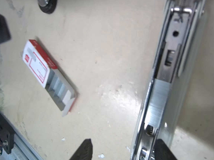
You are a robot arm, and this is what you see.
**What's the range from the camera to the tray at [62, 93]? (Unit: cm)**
Roughly 19.4 centimetres from the viewpoint.

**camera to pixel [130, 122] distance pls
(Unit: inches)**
Roughly 5.6 inches from the viewpoint.

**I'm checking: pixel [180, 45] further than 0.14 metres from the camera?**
no

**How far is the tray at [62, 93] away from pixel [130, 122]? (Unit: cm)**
10.7 centimetres or so.

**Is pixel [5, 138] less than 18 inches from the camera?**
yes

